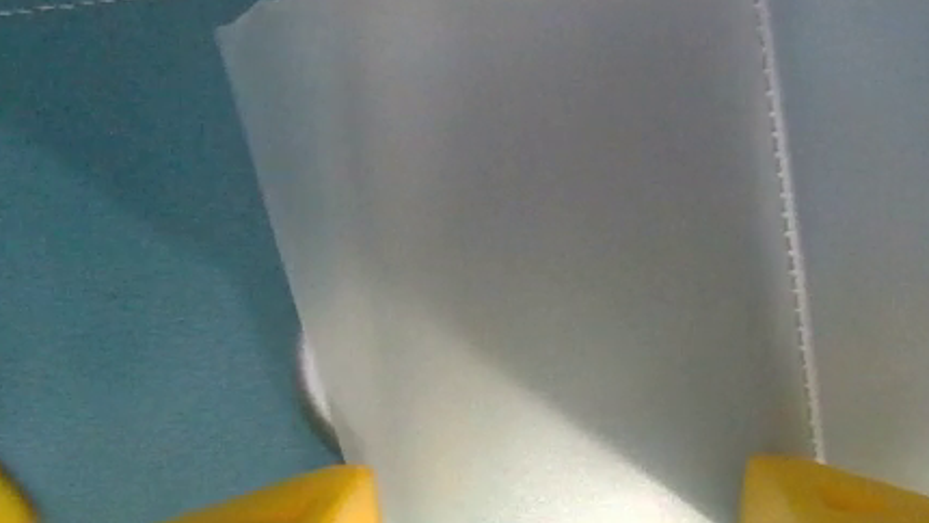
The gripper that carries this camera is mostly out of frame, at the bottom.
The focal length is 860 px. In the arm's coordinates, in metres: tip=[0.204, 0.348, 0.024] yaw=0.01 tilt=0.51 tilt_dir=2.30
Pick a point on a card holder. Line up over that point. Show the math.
Card holder: pixel (109, 228)
Where the gripper would land: (568, 492)
Gap right in the picture: about -0.061 m
Gap up in the picture: about 0.030 m
Picture right, in the arm's axes = (cos(yaw), sin(yaw)) = (cos(0.01), sin(0.01)) = (1.000, 0.010)
Picture up, in the arm's axes = (-sin(yaw), cos(yaw)) = (-0.010, 1.000)
Move = gap right * picture right + gap up * picture up = -0.061 * (1.000, 0.010) + 0.030 * (-0.010, 1.000) = (-0.061, 0.029) m
Target = tip + move = (0.204, 0.348) + (-0.061, 0.029) = (0.143, 0.377) m
Length of the move = sqrt((-0.061)^2 + 0.029^2) = 0.068 m
Already lined up (within 0.02 m)? 0.068 >= 0.02, so no
